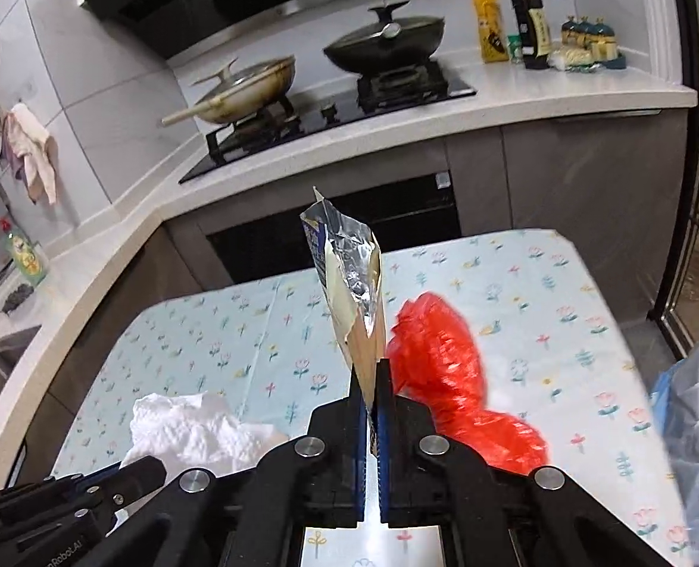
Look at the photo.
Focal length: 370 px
**Is the spot at pixel (542,52) less than 10 in out from the lens? (Y/N)**
N

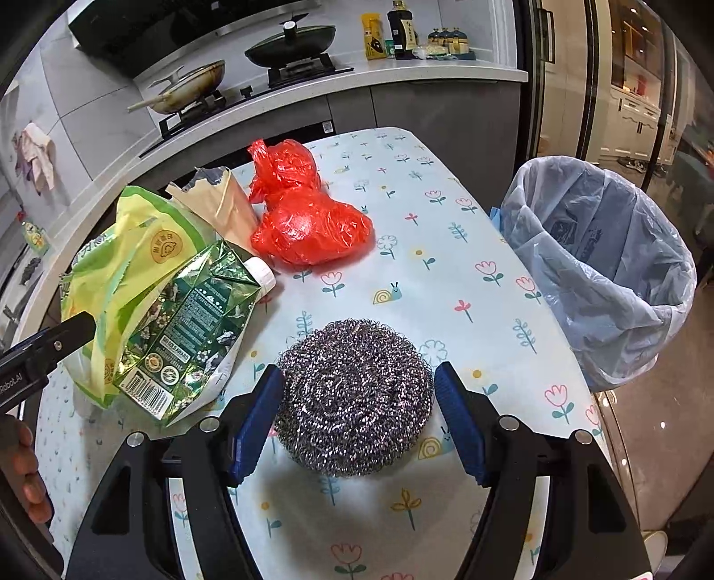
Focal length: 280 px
**Is the spot at pixel (505,135) less than 17 in out from the lens? (Y/N)**
N

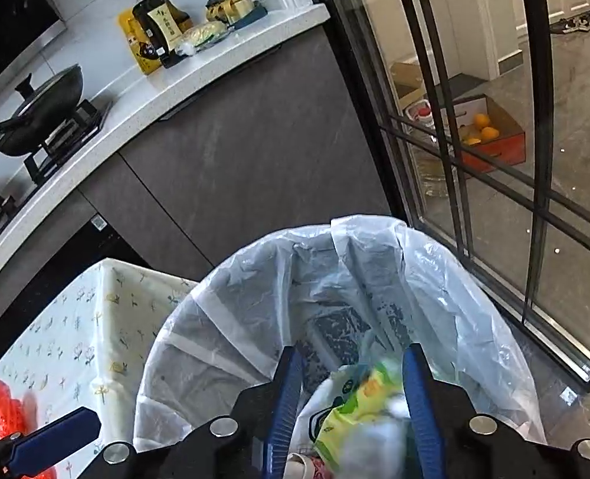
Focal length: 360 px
**Is the spot at pixel (374,230) less than 7 in out from the lens? (Y/N)**
N

